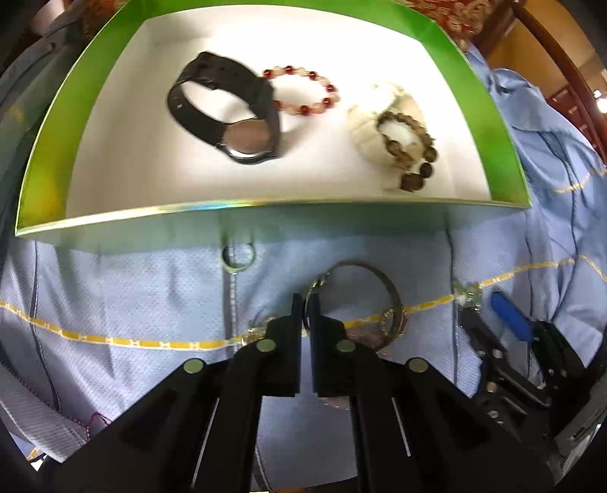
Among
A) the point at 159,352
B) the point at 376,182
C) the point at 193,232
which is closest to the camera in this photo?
the point at 193,232

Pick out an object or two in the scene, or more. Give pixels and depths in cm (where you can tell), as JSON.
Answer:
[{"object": "black watch", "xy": [228, 110], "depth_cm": 13.6}, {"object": "brown bead bracelet", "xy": [412, 152]}, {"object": "thin metal bangle", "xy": [374, 275]}, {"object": "cream bracelet", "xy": [365, 131]}, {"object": "green box", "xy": [266, 224]}, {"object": "small ring", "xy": [238, 258]}]

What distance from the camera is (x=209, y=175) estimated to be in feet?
0.418

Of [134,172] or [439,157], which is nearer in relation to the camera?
[134,172]

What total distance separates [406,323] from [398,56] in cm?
25.3

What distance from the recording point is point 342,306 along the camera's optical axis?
0.134m

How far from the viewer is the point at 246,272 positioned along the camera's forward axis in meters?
0.125

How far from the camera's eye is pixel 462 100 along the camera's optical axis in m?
0.138

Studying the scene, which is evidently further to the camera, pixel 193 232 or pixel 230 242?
pixel 230 242

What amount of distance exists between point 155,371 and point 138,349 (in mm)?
16

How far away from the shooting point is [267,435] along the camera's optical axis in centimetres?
10.6

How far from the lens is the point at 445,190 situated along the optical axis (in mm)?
165

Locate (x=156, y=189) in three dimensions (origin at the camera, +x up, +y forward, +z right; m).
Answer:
(0.031, 0.118, -0.089)

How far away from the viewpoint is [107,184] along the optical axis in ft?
0.359

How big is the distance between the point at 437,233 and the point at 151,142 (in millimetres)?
216

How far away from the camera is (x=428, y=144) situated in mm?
137

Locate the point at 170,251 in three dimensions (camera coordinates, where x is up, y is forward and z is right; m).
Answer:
(-0.006, 0.117, -0.075)

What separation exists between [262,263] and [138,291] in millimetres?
77
